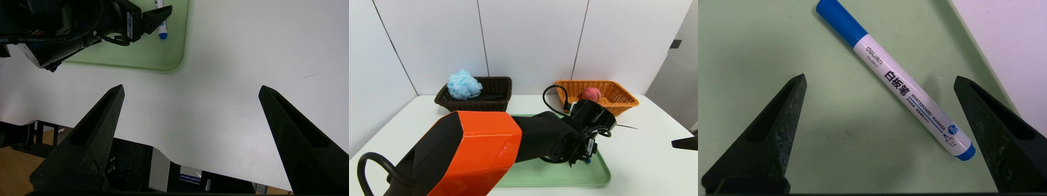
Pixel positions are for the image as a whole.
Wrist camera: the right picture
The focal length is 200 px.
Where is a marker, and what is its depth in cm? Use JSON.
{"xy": [911, 89], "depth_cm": 13.0}
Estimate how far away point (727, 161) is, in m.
0.07
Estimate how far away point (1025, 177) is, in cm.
6.8
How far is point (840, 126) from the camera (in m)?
0.14
